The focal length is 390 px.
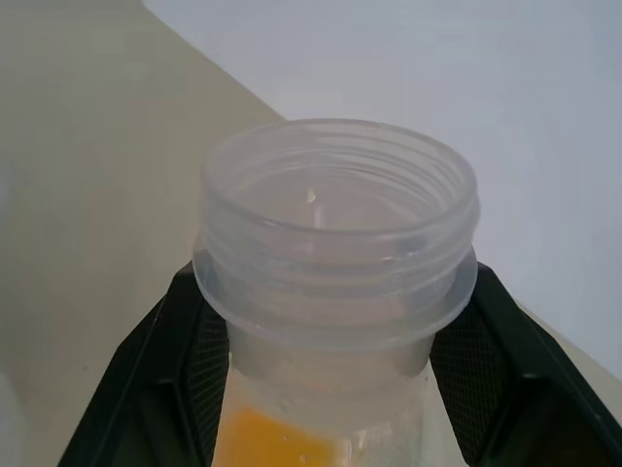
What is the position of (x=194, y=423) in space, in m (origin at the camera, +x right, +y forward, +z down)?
(-0.018, 0.061, 0.031)

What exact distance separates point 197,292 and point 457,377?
0.050m

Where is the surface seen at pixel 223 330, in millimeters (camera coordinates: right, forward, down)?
(-15, 69, 18)

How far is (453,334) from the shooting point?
72mm

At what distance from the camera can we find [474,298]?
2.66 inches

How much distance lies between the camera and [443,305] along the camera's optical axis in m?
0.068

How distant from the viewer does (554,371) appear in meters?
0.059

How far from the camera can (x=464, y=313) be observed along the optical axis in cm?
6.9

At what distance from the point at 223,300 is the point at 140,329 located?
0.014 metres

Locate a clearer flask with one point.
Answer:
(335, 244)

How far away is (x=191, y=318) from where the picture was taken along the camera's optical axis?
0.206 ft

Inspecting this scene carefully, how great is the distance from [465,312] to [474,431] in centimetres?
2.1

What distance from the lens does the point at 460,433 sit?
7.2 centimetres

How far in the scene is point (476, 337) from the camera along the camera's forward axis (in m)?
0.066
